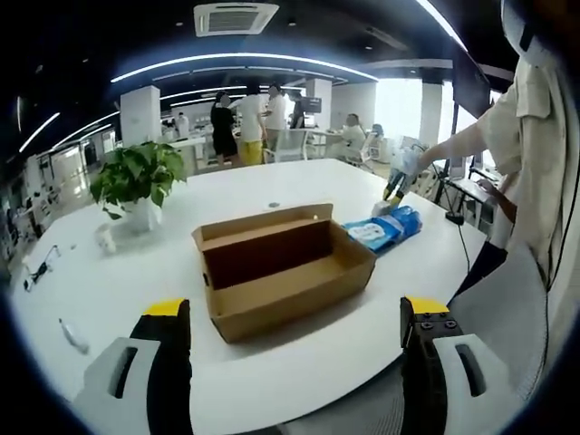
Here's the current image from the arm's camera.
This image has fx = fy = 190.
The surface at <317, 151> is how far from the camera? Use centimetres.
479.9 cm, roughly.
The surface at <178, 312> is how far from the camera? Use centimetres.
8.2 cm, roughly.
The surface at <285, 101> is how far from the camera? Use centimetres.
249.2 cm, roughly.
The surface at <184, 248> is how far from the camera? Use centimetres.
45.8 cm, roughly.
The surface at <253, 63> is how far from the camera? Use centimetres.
381.7 cm, roughly.
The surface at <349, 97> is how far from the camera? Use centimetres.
559.4 cm, roughly.
